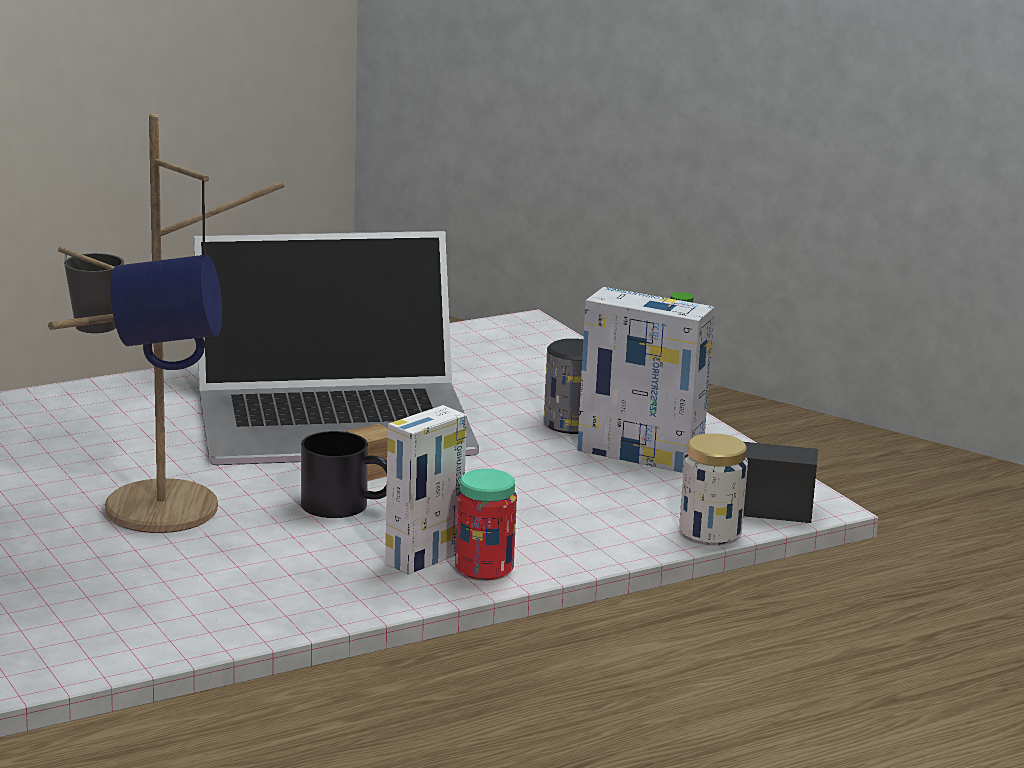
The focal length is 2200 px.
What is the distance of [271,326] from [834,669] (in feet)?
5.627

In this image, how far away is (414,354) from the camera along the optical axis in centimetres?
302.1

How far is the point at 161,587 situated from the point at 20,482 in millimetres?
342

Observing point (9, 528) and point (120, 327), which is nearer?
point (120, 327)

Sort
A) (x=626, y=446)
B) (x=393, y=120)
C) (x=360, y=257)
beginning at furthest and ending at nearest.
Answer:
(x=393, y=120) > (x=360, y=257) > (x=626, y=446)

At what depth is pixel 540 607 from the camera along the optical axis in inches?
97.62

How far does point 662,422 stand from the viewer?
278.6 cm

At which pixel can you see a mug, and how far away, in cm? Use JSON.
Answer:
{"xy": [336, 474], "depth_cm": 261.0}

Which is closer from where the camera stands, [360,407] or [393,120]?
[360,407]

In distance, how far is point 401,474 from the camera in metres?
2.463

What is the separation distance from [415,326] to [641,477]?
17.01 inches

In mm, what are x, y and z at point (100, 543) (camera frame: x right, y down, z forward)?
(-475, 184, 2542)

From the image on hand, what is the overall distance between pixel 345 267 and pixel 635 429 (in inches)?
19.28

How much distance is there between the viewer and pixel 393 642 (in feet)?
7.851

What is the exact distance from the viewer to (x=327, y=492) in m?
2.619

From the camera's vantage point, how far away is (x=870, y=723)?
4.079 m

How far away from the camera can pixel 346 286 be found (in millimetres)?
3013

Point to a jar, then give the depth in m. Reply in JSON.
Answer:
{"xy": [713, 489], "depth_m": 2.570}

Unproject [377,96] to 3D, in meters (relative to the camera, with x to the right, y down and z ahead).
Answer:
(-0.367, -0.784, 5.999)
